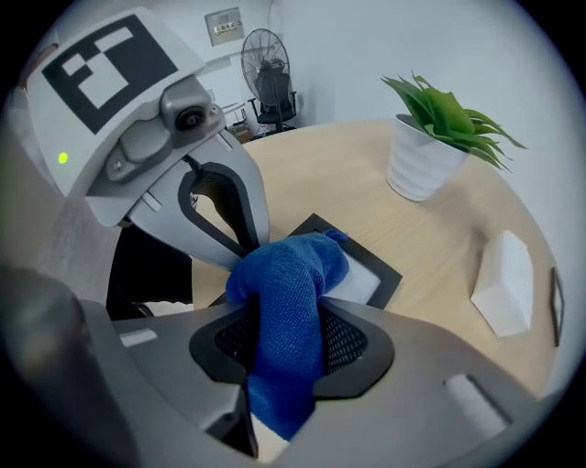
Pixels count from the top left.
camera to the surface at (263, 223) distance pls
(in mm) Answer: The surface at (263, 223) sits about 111 mm away.
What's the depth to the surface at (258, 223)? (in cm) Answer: Approximately 10.8 cm.
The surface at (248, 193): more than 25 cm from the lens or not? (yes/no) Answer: No.
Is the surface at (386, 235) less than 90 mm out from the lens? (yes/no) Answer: No.
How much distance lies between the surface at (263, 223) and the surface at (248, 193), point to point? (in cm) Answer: Roughly 2.6 cm.
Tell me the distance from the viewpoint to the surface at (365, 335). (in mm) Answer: Maybe 53 mm.
